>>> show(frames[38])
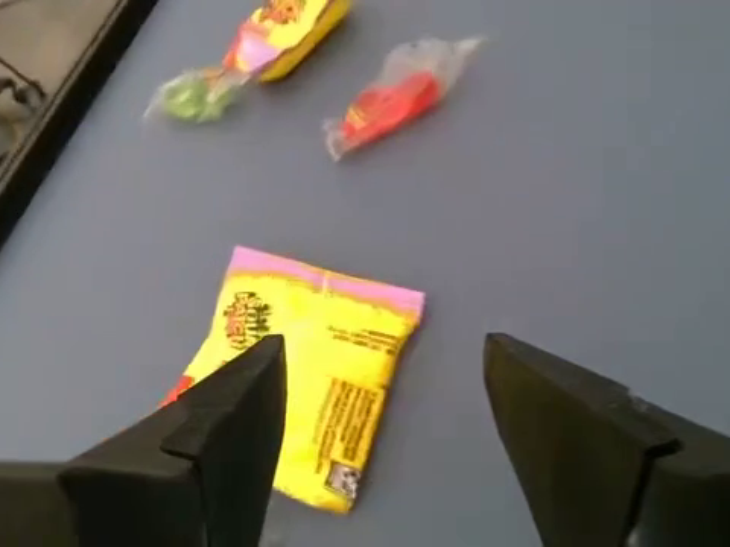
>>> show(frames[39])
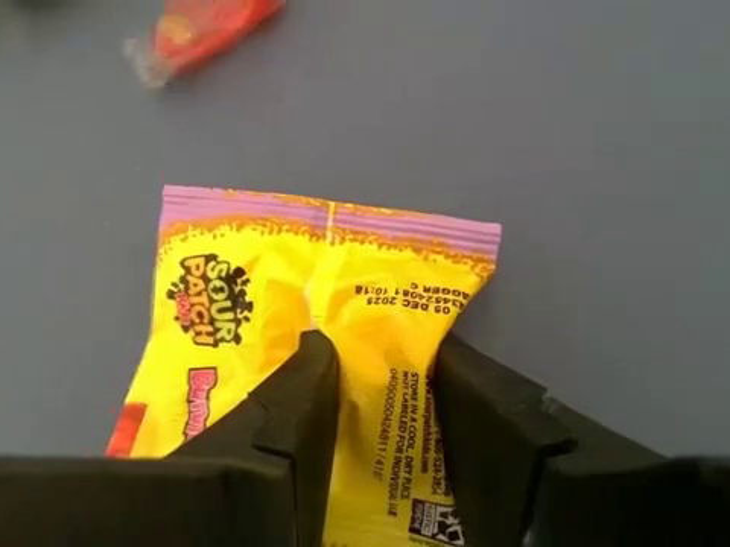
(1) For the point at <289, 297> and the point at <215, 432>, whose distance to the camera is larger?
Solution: point at <289, 297>
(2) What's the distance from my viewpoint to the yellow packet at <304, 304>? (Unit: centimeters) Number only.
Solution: 10.4
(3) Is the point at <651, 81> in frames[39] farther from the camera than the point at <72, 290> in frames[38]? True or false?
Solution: false
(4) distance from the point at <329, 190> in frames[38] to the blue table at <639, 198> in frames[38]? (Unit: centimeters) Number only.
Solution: 11.7
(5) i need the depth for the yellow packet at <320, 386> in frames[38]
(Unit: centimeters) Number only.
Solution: 16.4
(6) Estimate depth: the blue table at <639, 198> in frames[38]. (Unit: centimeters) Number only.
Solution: 16.4
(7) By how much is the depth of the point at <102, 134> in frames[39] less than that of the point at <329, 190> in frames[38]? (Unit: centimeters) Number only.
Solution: 6.3
